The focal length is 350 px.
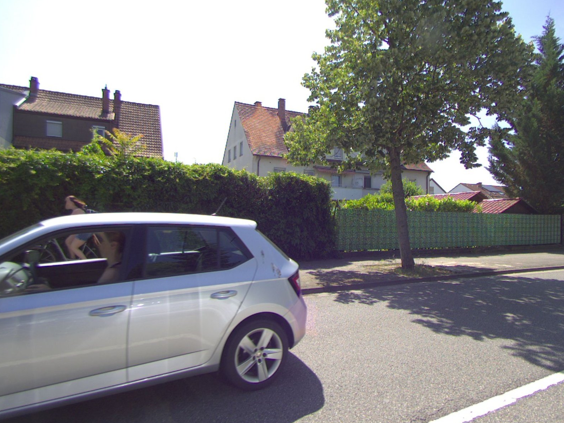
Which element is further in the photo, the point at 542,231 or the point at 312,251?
the point at 542,231

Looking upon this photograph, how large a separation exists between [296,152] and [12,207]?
6407 millimetres

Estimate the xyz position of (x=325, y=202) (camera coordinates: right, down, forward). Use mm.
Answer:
(1427, -288, 11430)

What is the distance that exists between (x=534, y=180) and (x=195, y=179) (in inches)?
629

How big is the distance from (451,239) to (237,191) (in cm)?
958

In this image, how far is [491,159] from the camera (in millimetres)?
17713

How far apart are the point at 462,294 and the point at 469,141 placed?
4.84 metres

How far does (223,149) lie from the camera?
38491 millimetres

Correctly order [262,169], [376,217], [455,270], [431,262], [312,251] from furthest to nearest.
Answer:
[262,169], [376,217], [431,262], [455,270], [312,251]

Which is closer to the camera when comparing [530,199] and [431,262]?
[431,262]

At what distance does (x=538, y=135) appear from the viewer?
16.6 meters

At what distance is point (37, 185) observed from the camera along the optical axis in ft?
25.8

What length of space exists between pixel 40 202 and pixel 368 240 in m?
9.70

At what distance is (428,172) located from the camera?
127 ft

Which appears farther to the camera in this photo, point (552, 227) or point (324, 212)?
point (552, 227)

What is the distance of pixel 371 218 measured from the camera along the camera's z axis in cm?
1259

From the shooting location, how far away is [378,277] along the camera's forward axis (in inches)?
333

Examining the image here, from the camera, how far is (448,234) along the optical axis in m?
14.3

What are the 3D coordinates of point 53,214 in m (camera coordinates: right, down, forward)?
(-5.14, 0.06, 8.11)

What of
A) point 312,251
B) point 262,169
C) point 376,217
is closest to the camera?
point 312,251

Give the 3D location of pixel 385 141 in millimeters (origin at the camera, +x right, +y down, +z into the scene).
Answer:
(2594, -1674, 8686)

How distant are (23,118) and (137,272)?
2985cm

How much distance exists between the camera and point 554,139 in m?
16.7
